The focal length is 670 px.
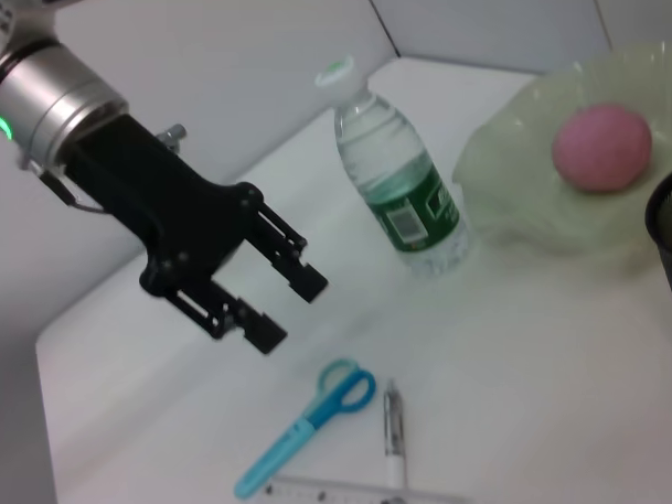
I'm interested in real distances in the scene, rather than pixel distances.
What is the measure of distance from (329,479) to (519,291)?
0.181 metres

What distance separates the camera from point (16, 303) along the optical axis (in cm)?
81.3

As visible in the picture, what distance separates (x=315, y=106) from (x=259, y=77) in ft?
0.287

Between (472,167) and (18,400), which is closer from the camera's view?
(472,167)

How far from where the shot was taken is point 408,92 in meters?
0.819

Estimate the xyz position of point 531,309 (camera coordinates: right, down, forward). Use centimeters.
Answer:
(13.1, 3.9, 44.8)

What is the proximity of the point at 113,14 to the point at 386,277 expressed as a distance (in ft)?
1.516

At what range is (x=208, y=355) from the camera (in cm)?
60.6

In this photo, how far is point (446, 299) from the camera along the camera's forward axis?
1.637 feet

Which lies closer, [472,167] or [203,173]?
[472,167]

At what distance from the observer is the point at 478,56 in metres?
0.762

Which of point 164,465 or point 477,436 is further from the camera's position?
point 164,465

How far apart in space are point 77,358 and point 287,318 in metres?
0.281

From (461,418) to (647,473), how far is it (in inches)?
4.38

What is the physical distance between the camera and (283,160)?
2.810 feet

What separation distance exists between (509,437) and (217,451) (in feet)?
0.742

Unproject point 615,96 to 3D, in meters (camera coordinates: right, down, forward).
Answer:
(0.221, -0.123, 0.530)

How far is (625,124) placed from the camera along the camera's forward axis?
46.1cm

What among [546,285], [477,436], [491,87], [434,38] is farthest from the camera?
[434,38]

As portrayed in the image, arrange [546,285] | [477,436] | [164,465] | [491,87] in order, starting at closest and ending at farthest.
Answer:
1. [477,436]
2. [546,285]
3. [164,465]
4. [491,87]

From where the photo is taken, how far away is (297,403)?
0.497 meters

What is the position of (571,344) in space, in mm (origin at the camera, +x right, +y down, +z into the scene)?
(145, 57, 410)

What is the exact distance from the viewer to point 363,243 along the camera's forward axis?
614 mm
